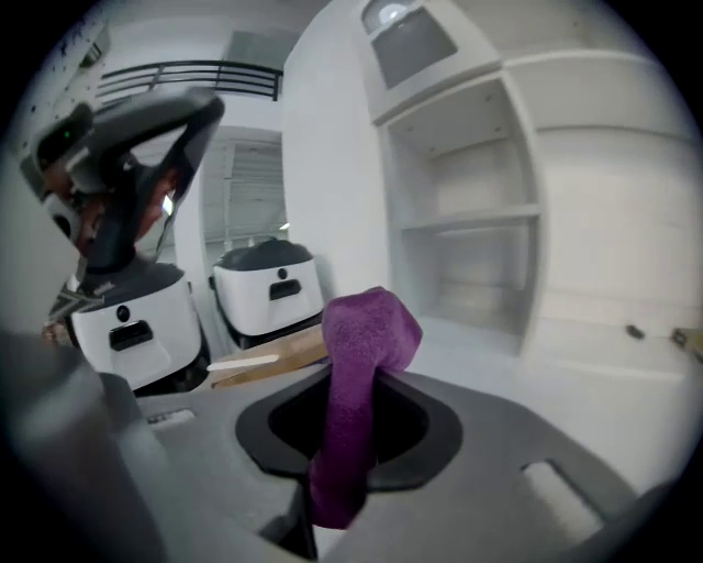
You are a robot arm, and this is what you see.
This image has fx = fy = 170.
Range to the surface at (229,210)?
[a] 1.33 m
[b] 2.02 m
[c] 3.07 m
Answer: c
Range to the surface at (375,330)?
[a] 0.05 m
[b] 0.01 m
[c] 0.03 m
[d] 0.10 m
Answer: d
Range to the cloth @ (368,331)?
[a] 0.10 m
[b] 0.05 m
Answer: a
